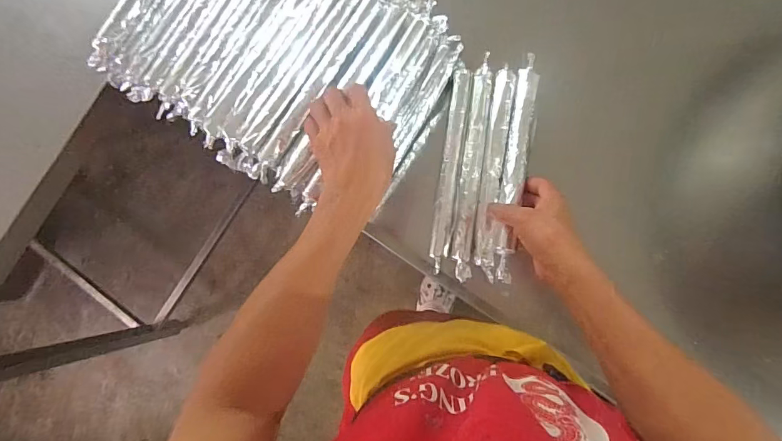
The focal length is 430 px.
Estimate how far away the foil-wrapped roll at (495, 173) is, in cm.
57.0
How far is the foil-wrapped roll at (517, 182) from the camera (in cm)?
55.8
